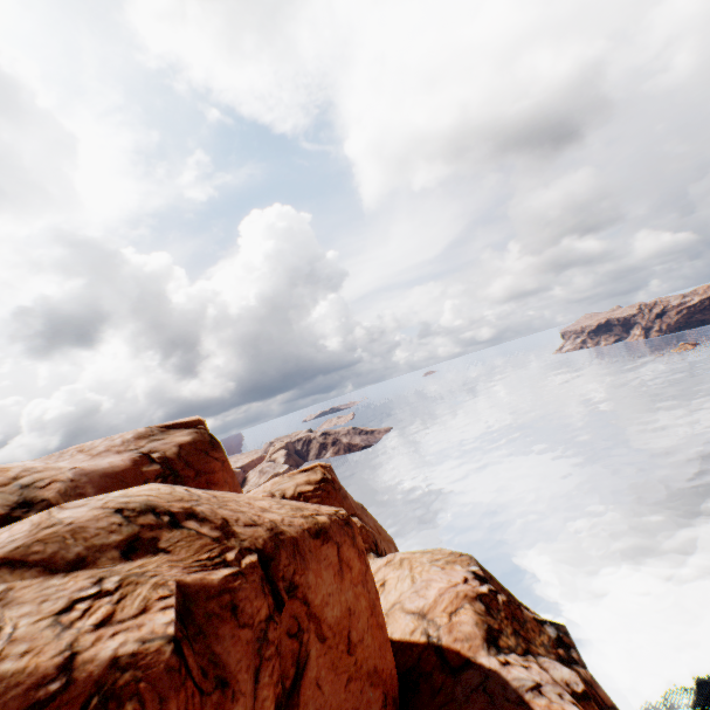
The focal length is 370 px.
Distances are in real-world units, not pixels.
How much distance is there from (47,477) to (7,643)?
365 inches

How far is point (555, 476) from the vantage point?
64.2 metres

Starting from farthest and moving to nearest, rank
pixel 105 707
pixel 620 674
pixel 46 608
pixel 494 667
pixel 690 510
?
1. pixel 690 510
2. pixel 620 674
3. pixel 494 667
4. pixel 46 608
5. pixel 105 707

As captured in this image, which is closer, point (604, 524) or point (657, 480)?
point (604, 524)

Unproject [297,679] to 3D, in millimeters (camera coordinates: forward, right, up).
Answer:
(11038, -1697, -9568)

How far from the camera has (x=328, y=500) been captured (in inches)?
1390

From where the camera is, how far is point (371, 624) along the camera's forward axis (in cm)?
1497

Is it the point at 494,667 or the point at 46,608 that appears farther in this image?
the point at 494,667

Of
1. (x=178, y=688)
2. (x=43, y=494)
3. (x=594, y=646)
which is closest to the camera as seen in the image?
(x=178, y=688)

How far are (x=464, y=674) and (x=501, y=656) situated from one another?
1740 mm

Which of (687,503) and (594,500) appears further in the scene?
(594,500)

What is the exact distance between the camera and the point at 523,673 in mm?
15038

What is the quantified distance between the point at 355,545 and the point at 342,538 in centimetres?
106

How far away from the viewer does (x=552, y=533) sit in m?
48.4

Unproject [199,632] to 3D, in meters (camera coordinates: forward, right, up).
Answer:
(8.37, -3.49, -6.24)

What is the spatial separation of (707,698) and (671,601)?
918cm

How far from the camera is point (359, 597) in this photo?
15161 millimetres

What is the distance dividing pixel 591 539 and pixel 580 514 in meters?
6.39

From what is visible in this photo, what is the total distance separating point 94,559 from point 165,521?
6.97 ft

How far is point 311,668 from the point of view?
1157cm

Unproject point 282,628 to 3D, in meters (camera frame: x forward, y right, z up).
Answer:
(11.21, -2.18, -8.23)

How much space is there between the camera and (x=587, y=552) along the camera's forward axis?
141 feet

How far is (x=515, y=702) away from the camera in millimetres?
13988
